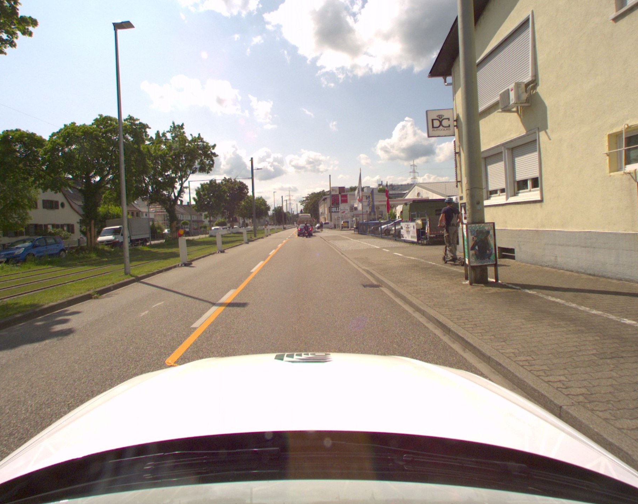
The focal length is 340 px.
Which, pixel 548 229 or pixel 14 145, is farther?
pixel 14 145

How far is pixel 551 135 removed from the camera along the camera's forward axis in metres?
8.31

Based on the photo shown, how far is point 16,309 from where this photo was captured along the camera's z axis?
6.51 metres

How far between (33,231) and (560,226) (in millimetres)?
41344

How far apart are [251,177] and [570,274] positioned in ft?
126

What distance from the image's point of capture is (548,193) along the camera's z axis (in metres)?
8.65

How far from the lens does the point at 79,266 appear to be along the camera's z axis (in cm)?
1547

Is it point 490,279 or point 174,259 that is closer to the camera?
point 490,279

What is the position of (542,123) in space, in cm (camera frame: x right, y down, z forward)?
(548, -316, 858)

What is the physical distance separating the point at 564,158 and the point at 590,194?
1.06 meters

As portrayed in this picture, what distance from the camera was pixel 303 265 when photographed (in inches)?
490

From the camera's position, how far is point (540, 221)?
9049mm

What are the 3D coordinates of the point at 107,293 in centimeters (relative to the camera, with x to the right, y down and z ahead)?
(-561, 106, 881)

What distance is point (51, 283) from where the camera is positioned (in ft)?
35.2

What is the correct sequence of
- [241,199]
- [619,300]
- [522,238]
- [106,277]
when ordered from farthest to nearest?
[241,199] → [106,277] → [522,238] → [619,300]

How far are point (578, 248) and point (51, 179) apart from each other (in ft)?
87.0

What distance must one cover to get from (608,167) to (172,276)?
1155 cm

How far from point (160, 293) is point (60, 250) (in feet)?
58.2

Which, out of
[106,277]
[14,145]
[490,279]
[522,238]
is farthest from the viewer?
[14,145]

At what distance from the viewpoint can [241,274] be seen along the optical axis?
1048 cm

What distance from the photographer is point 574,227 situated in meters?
8.01

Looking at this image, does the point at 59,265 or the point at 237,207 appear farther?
the point at 237,207

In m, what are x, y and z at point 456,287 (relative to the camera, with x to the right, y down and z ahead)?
(2.77, 0.68, 7.25)
